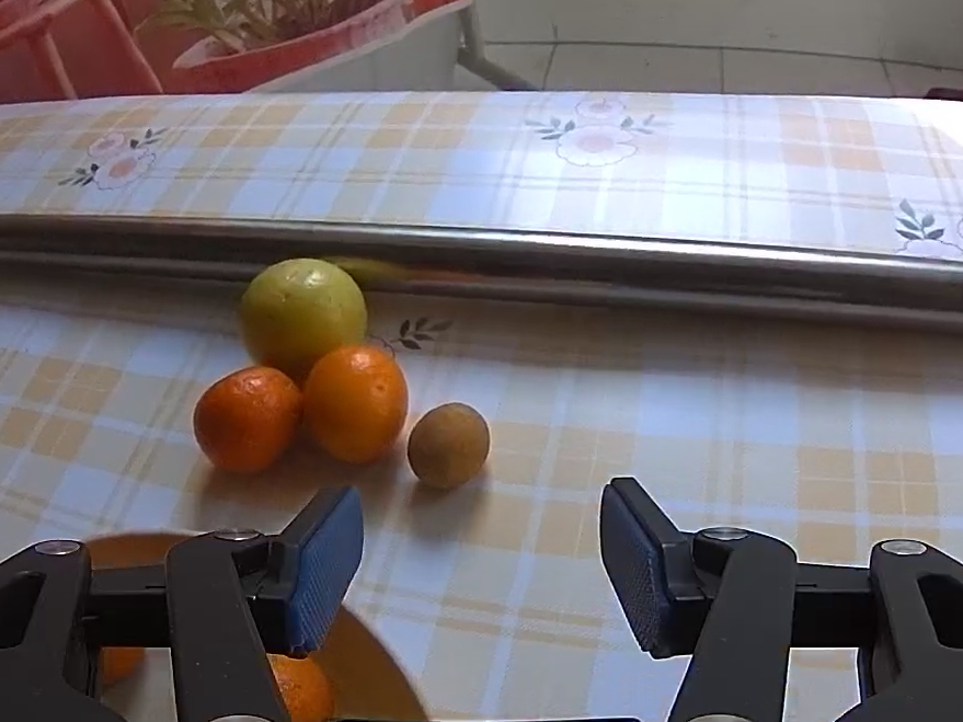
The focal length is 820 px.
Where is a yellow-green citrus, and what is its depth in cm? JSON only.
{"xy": [304, 312], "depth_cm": 28.0}
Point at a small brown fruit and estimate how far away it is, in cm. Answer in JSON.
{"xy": [446, 444], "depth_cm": 25.2}
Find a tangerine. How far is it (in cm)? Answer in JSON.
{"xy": [304, 692], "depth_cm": 18.7}
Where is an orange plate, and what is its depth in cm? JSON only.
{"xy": [375, 663], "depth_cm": 19.8}
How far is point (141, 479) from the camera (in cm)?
28.0
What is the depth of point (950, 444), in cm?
24.0
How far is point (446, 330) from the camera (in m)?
0.311
